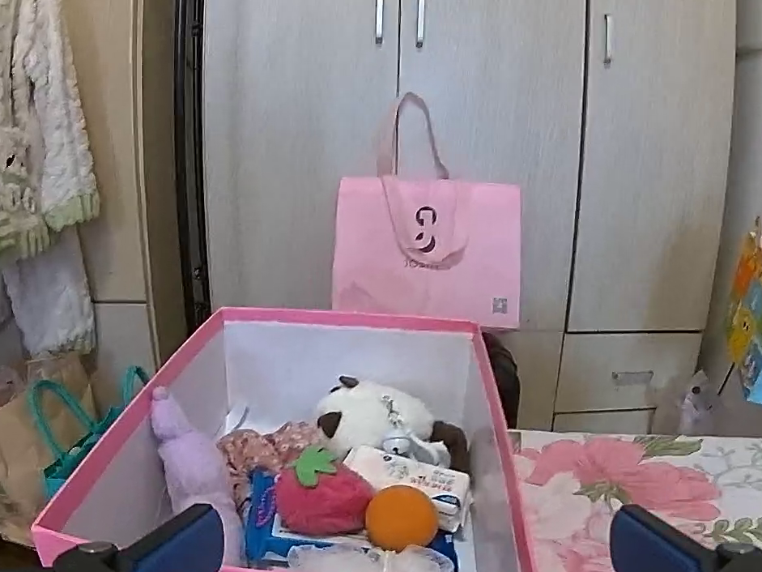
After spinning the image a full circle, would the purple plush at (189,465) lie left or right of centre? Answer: Left
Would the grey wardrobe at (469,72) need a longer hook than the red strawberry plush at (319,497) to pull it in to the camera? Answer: Yes
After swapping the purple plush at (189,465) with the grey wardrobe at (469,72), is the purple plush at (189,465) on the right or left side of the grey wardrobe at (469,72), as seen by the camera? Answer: Right
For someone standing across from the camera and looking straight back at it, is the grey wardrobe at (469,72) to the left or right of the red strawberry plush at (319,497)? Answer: Left
